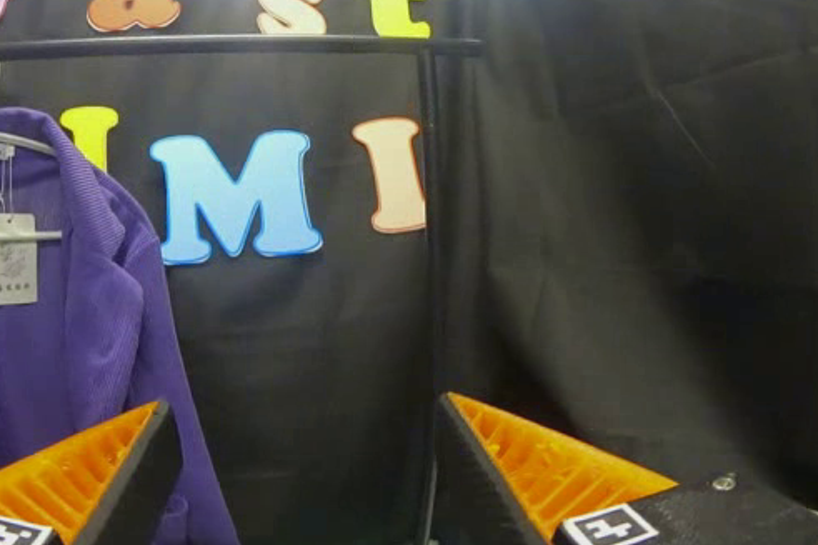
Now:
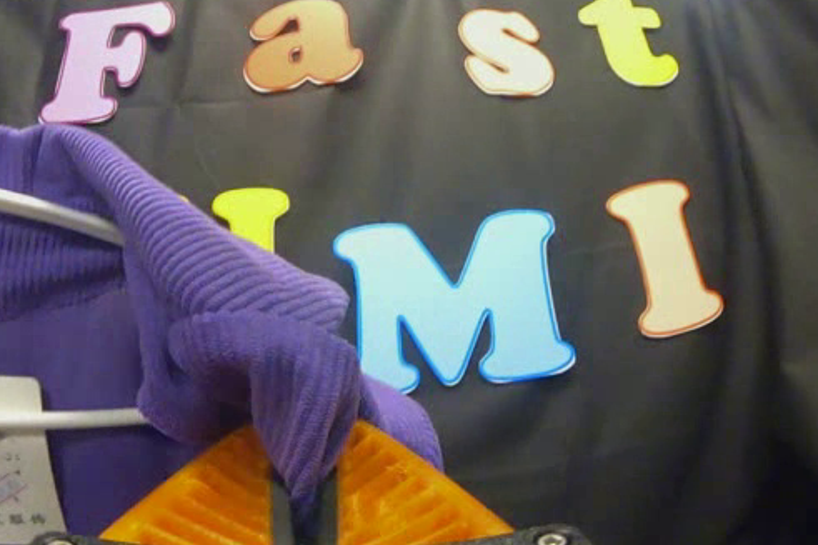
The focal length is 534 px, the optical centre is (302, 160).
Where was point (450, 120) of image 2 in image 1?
[242, 61]
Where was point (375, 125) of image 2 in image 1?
[185, 61]
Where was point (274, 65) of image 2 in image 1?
[111, 11]
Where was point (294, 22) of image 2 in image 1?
out of view
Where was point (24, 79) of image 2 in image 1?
out of view
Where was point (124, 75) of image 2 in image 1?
out of view
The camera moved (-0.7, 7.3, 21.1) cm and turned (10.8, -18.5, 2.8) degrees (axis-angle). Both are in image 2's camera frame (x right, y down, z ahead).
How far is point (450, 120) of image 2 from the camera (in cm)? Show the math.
Match in image 1: (242, 61)
Lens distortion: too large to triangulate
Depth by eye ~ 93.9 cm
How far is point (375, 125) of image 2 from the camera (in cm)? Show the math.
Match in image 1: (185, 61)
Lens distortion: too large to triangulate
Depth by eye ~ 95.7 cm
